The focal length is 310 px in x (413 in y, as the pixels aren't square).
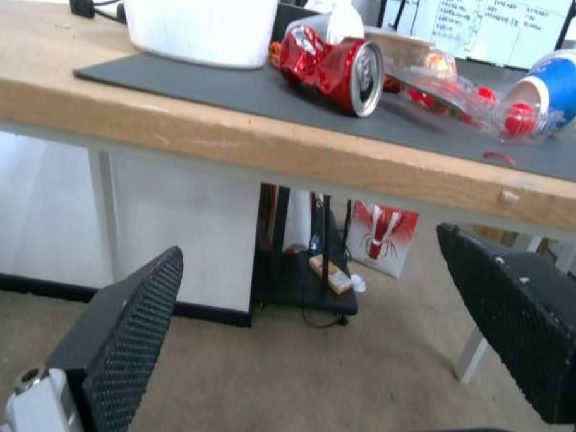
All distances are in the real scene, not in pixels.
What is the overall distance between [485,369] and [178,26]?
53.24 inches

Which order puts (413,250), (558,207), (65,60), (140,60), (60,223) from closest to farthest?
(558,207) < (65,60) < (140,60) < (60,223) < (413,250)

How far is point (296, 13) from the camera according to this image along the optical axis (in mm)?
655

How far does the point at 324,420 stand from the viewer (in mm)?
901

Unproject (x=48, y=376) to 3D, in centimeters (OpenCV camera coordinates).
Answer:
(-4.8, 2.4, 6.0)

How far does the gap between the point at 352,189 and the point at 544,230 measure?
16.0cm

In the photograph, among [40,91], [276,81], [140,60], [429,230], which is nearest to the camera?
[40,91]

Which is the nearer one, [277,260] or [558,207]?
[558,207]

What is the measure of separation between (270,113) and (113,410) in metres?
0.21

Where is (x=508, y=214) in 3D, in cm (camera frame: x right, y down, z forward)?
(17.3, -0.1, 24.1)

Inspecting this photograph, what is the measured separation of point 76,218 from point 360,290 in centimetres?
112.2

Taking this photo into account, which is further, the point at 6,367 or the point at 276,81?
the point at 6,367

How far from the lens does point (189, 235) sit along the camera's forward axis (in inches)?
38.97

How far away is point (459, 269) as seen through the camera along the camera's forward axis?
108mm

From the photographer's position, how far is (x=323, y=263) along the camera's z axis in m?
1.19

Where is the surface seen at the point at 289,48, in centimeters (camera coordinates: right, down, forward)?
(0.2, -14.6, 35.8)

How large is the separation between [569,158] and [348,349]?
901 mm

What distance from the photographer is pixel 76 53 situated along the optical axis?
30.5 cm

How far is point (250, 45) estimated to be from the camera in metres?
0.39

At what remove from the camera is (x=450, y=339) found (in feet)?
4.18

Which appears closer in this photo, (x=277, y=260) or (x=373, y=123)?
(x=373, y=123)

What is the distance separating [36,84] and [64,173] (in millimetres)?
860

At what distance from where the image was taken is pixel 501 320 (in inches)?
3.45
